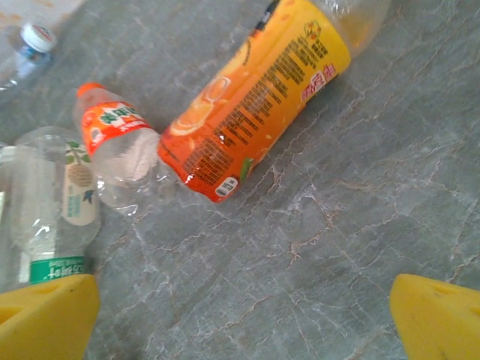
1. Should the gripper go up or down in the onboard camera view so it's aimed squarely at the big orange-labelled bottle at pixel 255,98?
up
2. Should the jaws be shifted right to match up with the small orange-labelled bottle at pixel 113,135?
No.
3. Tell me how much farther the gripper must advance to line up with the small orange-labelled bottle at pixel 113,135. (in m)
0.143
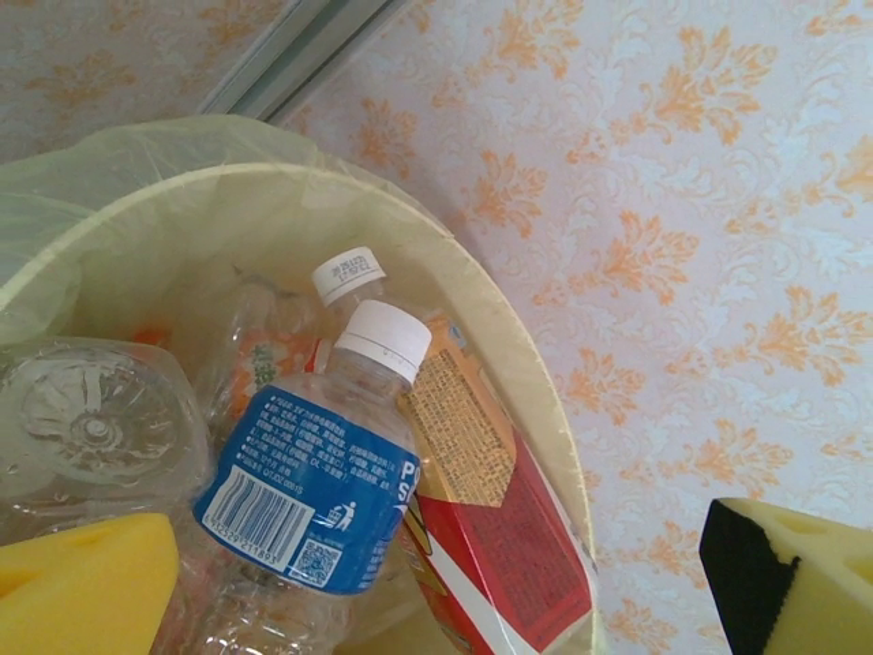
4. Should the jaws be shifted right to match up with the blue-labelled bottle at pixel 308,491?
No.
5. Tell me how much farther the gripper must advance to line up with the blue-labelled bottle at pixel 308,491. (in m)
0.049
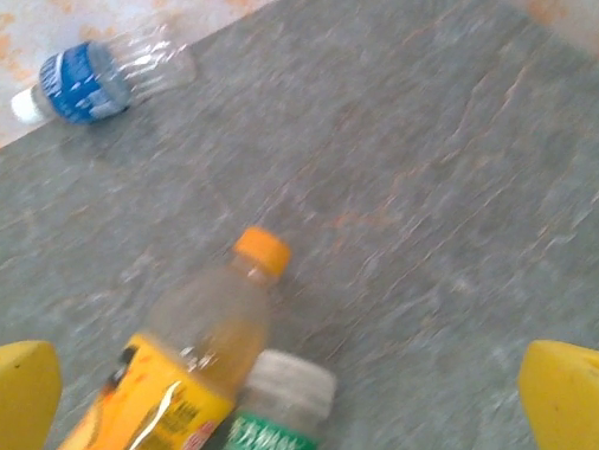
6. Should the jaws be shifted right to match up with the orange-capped bottle at pixel 195,364?
No.
7. Tell me how much farther the gripper must advance to line up with the orange-capped bottle at pixel 195,364. (in m)
0.090
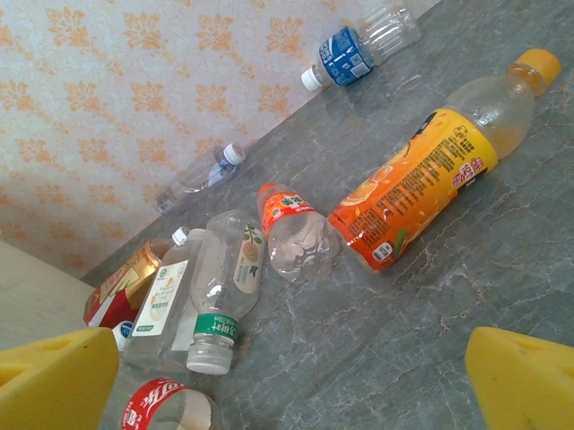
8. Should the jaws be shifted right to match up with the orange-labelled bottle at pixel 421,179?
Yes.
9. Tell me how much farther the gripper must advance to line up with the orange-labelled bottle at pixel 421,179. (in m)
0.168
